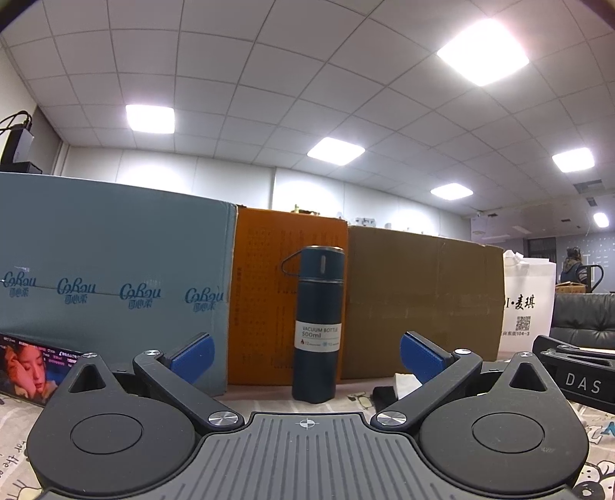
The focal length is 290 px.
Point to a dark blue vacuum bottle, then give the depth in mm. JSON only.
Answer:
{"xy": [316, 327], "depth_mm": 388}

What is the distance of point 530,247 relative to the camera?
15.890 feet

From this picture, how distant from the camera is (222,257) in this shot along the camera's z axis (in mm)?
383

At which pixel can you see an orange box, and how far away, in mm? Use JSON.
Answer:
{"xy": [266, 300], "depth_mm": 444}

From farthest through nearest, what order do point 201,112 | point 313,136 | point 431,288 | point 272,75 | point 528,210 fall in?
point 528,210 → point 313,136 → point 201,112 → point 272,75 → point 431,288

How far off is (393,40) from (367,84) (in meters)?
0.61

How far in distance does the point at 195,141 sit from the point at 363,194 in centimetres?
265.0

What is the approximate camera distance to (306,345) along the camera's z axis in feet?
1.27

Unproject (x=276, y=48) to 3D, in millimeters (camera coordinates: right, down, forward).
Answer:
(-270, -1700, 1810)

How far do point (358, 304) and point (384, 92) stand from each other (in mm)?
2533

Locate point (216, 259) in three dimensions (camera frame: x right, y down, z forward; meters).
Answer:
(-0.128, -0.005, 0.378)

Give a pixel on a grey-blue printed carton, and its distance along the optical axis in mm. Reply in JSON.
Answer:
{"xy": [115, 277], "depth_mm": 294}

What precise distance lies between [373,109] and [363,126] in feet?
1.06

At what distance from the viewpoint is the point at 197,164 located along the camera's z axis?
357.0 centimetres

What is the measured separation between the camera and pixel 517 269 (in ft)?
2.04

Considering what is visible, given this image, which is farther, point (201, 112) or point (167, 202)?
point (201, 112)

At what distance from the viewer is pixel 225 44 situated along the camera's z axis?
5.554 ft

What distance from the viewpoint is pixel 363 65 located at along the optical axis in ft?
6.55

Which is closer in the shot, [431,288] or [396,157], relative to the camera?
[431,288]

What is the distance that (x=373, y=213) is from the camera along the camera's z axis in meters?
4.46
